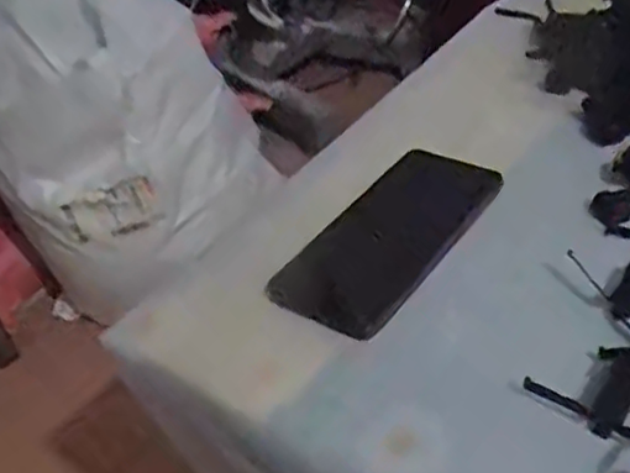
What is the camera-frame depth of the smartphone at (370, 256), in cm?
49.6
